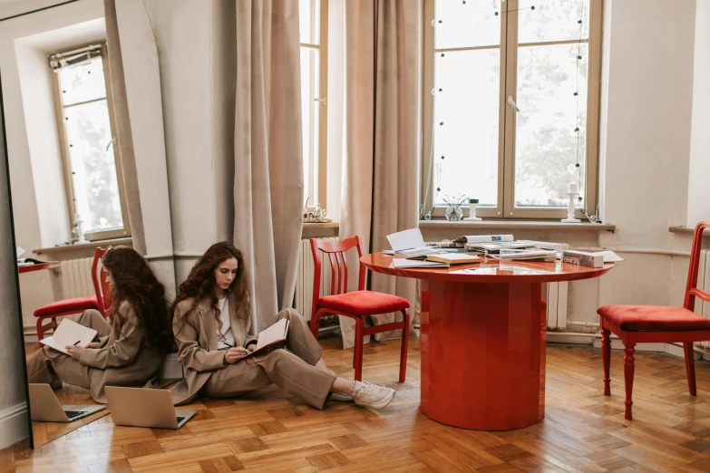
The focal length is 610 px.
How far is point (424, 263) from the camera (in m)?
2.375
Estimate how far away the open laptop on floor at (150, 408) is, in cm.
246.7
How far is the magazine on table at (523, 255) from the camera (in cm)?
249.6
